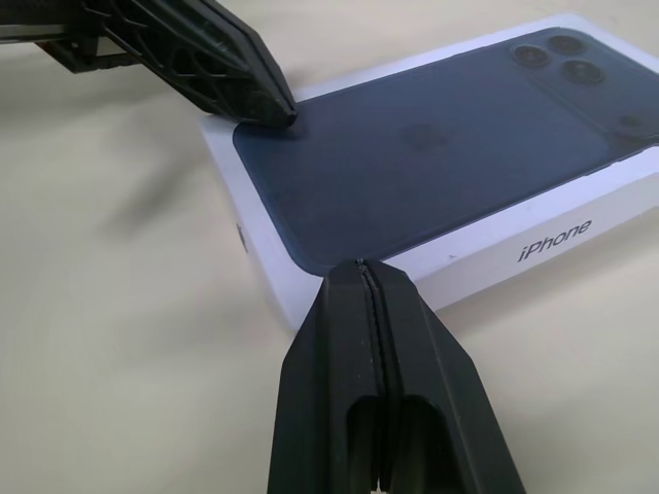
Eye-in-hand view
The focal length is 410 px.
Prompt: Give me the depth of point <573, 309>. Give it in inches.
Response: 4.9in

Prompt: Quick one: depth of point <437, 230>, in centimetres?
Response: 10.6cm

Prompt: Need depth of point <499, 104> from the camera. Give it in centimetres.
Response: 13.7cm

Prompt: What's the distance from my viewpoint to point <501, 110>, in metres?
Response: 0.135m

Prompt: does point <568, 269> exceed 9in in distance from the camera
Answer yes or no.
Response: no

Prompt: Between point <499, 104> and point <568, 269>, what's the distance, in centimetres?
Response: 5.9cm

